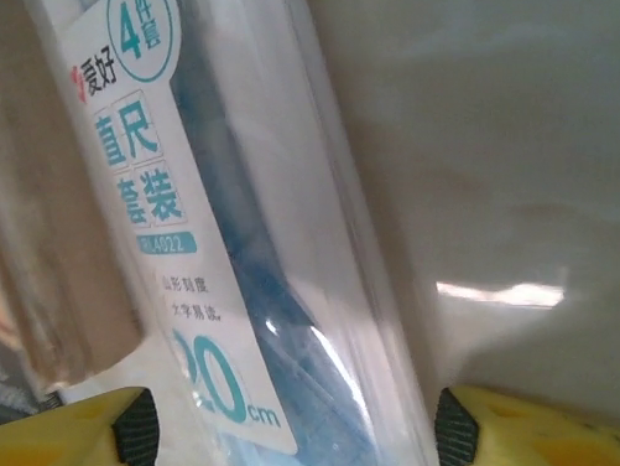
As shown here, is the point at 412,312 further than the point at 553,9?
Yes

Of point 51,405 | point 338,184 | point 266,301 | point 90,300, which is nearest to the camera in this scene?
point 338,184

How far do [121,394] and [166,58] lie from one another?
70mm

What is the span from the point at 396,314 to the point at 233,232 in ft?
0.14

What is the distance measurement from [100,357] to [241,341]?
0.191ft

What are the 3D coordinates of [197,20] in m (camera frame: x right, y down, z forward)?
(-0.023, -0.043, 0.097)

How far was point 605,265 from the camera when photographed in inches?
2.80

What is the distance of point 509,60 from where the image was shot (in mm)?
68

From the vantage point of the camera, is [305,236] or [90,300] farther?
[90,300]

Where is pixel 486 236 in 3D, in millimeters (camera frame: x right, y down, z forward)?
(29, 0, 80)

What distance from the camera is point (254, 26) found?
9.0 centimetres

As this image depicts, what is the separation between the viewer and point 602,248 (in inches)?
2.78

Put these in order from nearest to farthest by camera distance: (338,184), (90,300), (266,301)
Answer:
(338,184), (266,301), (90,300)

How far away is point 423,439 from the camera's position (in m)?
0.11

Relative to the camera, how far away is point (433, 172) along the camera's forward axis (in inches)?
3.19

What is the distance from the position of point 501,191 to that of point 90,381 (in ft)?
0.67

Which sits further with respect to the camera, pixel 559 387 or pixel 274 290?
pixel 274 290

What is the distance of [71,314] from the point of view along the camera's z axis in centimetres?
14.5

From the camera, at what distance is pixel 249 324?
4.79 inches

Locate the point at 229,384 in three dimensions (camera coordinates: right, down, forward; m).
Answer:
(-0.023, 0.043, 0.137)

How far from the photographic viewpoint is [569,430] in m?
0.07

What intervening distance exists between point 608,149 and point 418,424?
0.221 ft
